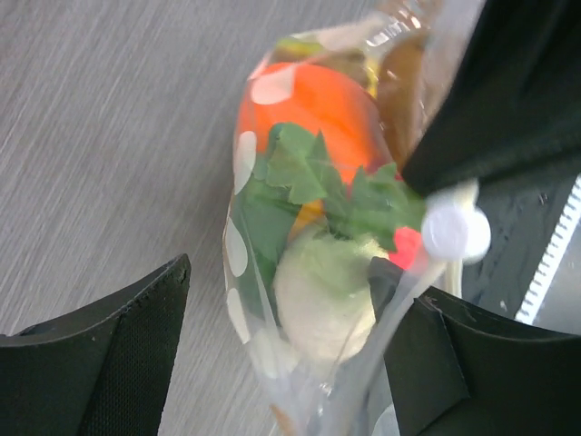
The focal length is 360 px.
The estimated depth of the surface at (x=321, y=142) from the camera is 13.4 centimetres.
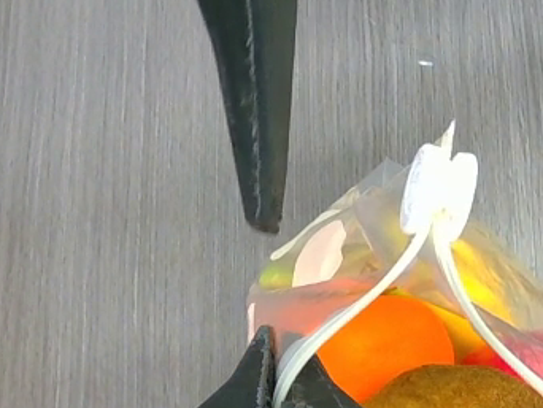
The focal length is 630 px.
The estimated depth of the surface at (x=153, y=83) from the camera is 43.8 centimetres.
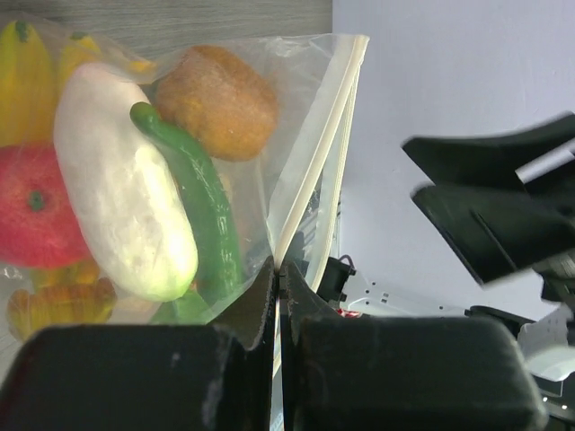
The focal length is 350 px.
The estimated depth of the surface at (x=374, y=217) from the camera is 88.8 centimetres.
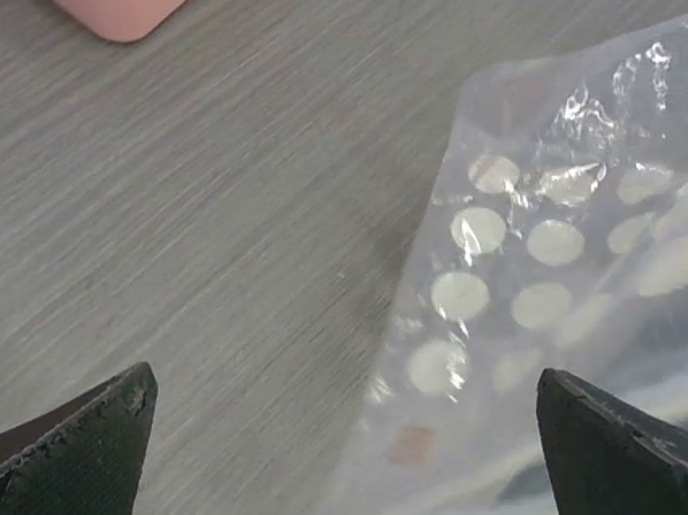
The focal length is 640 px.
The estimated depth of the surface at (x=36, y=502) from the camera is 9.3 centimetres.
